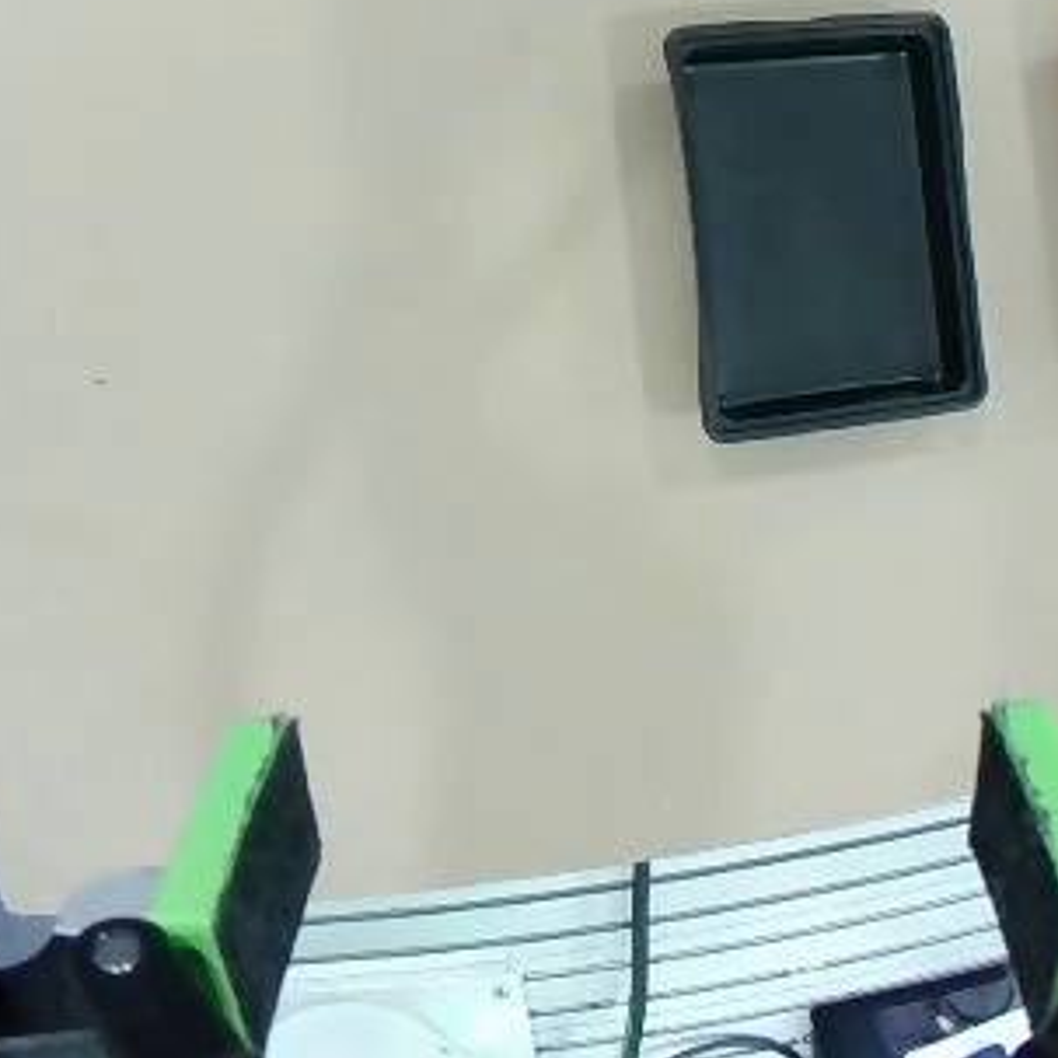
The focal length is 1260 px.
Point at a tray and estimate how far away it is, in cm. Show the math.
Position in the image: (818, 123)
Edge pixels: (806, 23), (846, 423)
Apparent size = sqrt((846 - 806)^2 + (423 - 23)^2) = 402 px
Actual size: about 18.8 cm
Distance from the camera = focal length * actual size / apparent size = 1260 * 18.8 / 402 = 58.9 cm
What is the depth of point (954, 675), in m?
0.626
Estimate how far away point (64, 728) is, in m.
0.565
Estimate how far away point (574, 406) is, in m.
0.591
